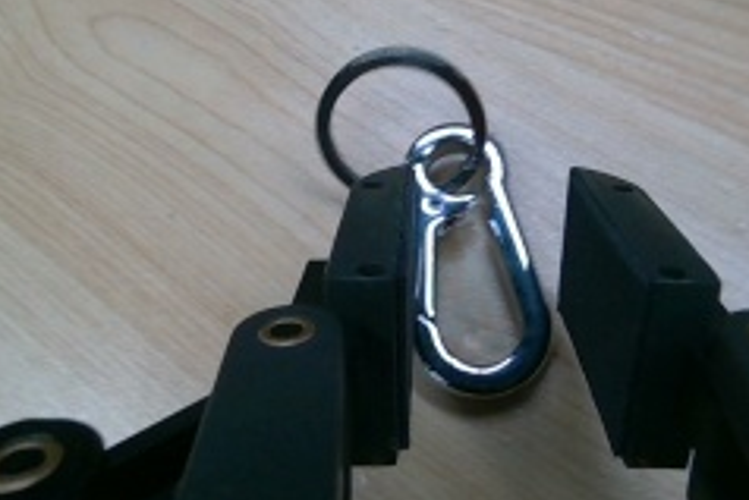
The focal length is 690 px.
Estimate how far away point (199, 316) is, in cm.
12.1
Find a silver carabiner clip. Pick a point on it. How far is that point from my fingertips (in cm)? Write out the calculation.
Where the fingertips would meet: pixel (486, 253), depth ≈ 11.2 cm
Silver carabiner clip: pixel (495, 378), depth ≈ 10.7 cm
Ahead = object depth − fingertip depth = 10.7 − 11.2 = -0.5 cm
Right of the fingertips ≈ 0.1 cm
Down from the fingertips ≈ 1.9 cm
Straight-line distance = √(ahead² + right² + down²) = √((-0.5)² + 0.1² + 1.9²) = 2.0 cm
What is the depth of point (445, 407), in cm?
11.0
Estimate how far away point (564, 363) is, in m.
0.112
